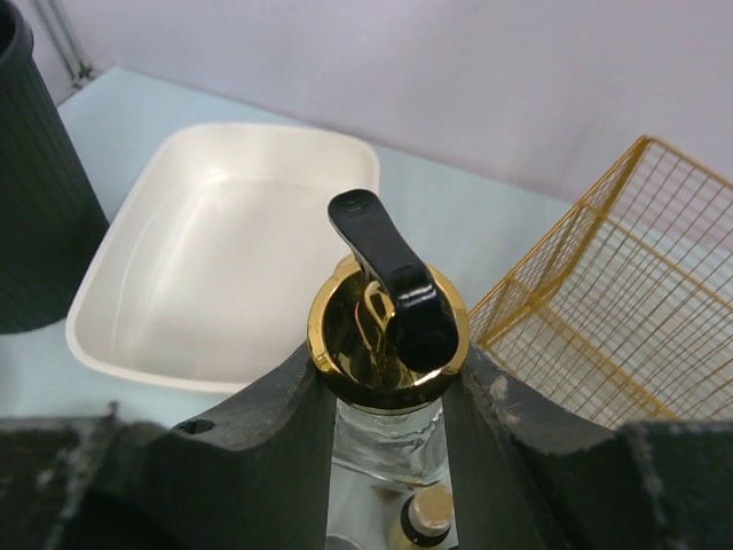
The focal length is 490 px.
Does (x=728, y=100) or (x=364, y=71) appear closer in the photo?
(x=728, y=100)

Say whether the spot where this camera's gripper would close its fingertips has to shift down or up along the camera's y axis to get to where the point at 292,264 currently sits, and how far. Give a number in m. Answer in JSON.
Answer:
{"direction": "up", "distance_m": 0.031}

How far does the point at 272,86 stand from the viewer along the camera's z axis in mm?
751

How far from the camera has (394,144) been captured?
743mm

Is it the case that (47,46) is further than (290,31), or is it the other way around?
(47,46)

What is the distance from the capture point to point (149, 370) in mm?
523

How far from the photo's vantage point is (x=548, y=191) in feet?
2.294

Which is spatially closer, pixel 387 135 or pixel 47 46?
pixel 387 135

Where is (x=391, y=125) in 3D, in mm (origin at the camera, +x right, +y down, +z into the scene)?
(37, -218, 719)

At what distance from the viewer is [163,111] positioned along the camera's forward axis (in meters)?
0.782

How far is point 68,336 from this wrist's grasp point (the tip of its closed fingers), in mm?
420

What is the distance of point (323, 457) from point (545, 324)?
1.620 ft

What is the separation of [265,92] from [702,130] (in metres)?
0.598

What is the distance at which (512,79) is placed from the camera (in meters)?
0.598

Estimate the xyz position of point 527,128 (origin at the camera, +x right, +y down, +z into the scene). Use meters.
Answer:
(0.213, -0.193, 0.639)

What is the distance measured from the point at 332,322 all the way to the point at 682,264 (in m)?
0.668

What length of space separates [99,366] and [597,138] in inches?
24.05

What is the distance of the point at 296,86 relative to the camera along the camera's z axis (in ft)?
2.408

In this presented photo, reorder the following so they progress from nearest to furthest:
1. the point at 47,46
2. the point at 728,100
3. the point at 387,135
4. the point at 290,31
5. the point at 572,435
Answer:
1. the point at 572,435
2. the point at 728,100
3. the point at 290,31
4. the point at 387,135
5. the point at 47,46

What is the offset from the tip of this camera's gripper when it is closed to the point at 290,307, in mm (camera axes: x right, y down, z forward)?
(-94, 20, 424)

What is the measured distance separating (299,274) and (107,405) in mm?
243

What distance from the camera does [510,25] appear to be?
1.812 ft

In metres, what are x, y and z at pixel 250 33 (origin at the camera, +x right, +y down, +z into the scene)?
(-0.161, -0.336, 0.694)

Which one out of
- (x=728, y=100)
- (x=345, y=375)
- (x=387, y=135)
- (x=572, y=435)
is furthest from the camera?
(x=387, y=135)

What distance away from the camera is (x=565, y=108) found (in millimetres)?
598

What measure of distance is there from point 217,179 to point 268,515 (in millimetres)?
668

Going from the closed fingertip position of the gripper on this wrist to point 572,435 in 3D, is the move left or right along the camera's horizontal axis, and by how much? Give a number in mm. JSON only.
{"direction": "right", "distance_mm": 21}
